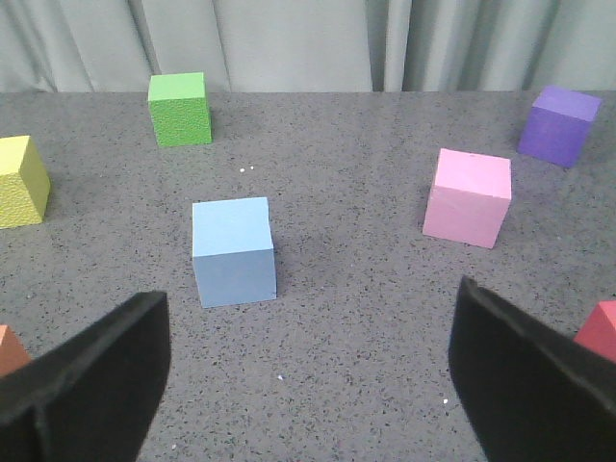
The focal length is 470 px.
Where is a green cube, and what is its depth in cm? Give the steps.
Position in the image: (176, 95)
Edges: (176, 74), (182, 144)
Span in the image = √((182 - 176)² + (144 - 74)²) = 70 px
Actual span ≈ 8.1 cm
Distance = focal length · actual span / span in the image = 470 · 8.1 / 70 = 54.4 cm
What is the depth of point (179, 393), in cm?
32.3
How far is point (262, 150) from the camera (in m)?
0.55
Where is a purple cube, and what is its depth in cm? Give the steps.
Position in the image: (563, 115)
Edges: (546, 160), (571, 90)
Span in the image = √((571 - 546)² + (160 - 90)²) = 74 px
Actual span ≈ 8.1 cm
Distance = focal length · actual span / span in the image = 470 · 8.1 / 74 = 51.4 cm
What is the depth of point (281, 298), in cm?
38.5
